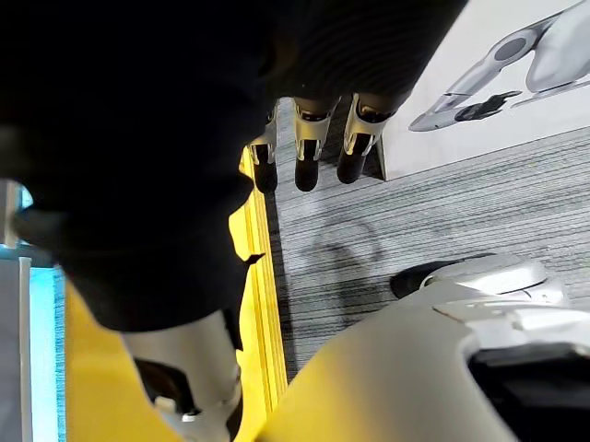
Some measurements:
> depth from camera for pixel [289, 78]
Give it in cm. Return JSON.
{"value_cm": 6.1}
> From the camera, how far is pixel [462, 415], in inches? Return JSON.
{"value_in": 2.8}
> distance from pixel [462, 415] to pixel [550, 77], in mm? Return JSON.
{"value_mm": 418}
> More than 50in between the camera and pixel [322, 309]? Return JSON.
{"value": false}
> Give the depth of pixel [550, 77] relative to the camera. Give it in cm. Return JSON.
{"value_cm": 31.0}
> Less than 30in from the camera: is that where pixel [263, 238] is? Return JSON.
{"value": true}
